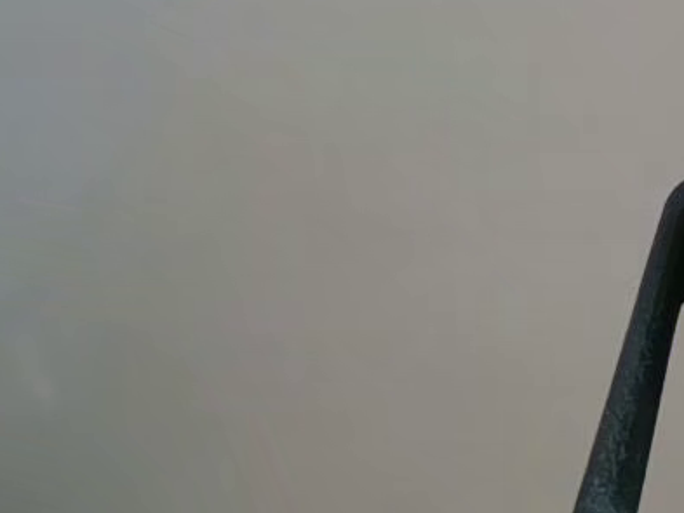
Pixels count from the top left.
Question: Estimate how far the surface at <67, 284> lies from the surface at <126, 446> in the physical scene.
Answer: 4.2 in

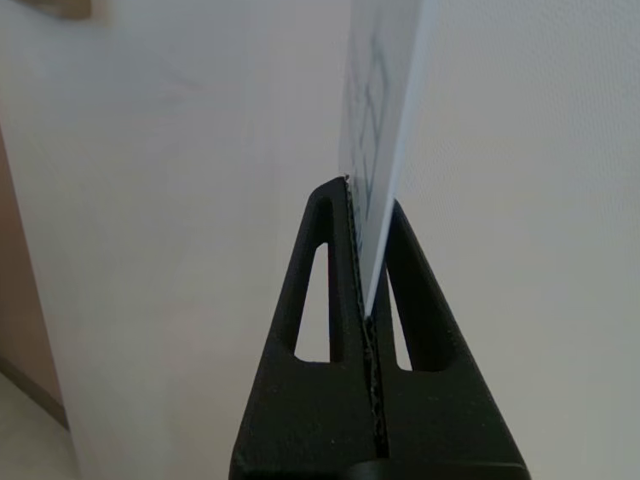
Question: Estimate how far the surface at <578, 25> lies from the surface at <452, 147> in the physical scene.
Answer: 2.6 in

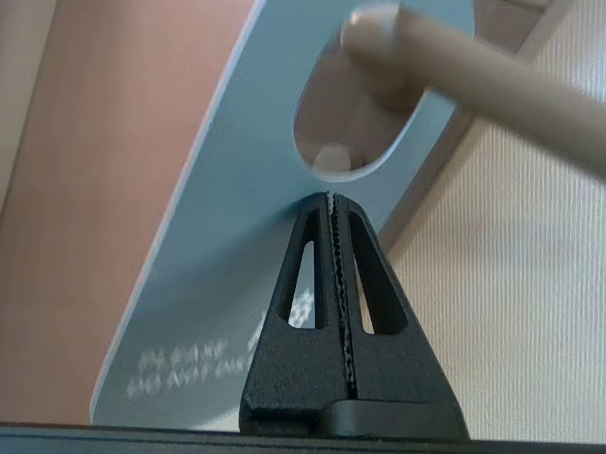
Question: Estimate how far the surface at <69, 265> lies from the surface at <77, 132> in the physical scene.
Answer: 5.2 in

